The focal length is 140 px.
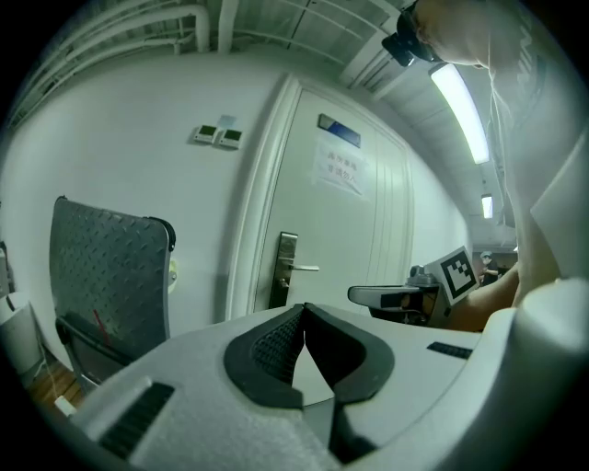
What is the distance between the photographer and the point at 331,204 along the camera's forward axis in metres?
0.634

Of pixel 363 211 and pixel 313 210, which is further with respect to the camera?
pixel 363 211

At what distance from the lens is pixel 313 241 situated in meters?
0.602

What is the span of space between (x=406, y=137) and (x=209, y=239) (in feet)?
5.371

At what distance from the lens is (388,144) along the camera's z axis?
0.799 m

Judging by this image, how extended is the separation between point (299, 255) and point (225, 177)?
0.437 metres

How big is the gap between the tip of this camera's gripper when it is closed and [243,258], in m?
0.430

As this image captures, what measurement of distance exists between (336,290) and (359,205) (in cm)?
45.0

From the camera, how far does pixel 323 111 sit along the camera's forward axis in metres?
0.631

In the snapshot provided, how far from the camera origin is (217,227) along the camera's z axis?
1.553ft

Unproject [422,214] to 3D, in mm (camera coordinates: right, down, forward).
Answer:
(1030, -173, 905)

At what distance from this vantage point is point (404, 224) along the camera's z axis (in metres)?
0.815

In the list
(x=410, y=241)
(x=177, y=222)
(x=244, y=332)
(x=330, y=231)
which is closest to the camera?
(x=244, y=332)

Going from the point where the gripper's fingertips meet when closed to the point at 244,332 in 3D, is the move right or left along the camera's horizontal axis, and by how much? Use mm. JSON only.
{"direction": "left", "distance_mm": 37}

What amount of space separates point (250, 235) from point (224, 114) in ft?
1.870

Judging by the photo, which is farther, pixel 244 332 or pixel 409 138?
pixel 409 138

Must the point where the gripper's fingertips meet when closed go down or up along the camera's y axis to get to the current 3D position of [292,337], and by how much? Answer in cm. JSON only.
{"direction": "down", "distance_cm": 1.8}

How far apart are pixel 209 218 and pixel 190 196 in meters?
0.115

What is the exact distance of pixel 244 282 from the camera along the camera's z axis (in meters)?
0.491

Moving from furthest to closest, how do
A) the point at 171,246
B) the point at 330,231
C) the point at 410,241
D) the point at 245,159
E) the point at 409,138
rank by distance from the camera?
the point at 409,138, the point at 410,241, the point at 330,231, the point at 245,159, the point at 171,246

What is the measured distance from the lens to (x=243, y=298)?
489 millimetres

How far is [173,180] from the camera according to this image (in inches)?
16.26

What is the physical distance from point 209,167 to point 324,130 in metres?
0.596

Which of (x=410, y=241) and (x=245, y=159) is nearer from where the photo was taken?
(x=245, y=159)

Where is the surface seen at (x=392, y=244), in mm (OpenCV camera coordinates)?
(598, 53, 772)

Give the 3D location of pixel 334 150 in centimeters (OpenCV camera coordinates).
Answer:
(19.4, -44.6, 64.4)

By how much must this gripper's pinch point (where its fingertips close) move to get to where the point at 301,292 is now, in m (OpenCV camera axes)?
(0.011, 0.198, 0.472)
